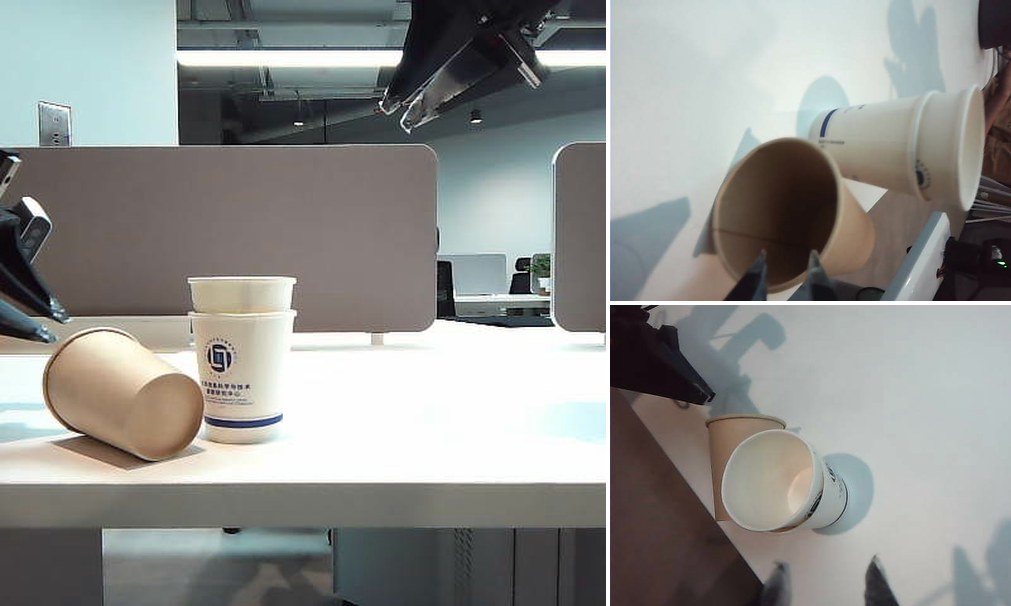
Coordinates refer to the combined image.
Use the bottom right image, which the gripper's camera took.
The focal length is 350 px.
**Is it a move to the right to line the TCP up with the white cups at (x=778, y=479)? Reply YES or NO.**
NO.

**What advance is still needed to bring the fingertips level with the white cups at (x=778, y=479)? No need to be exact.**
20 cm.

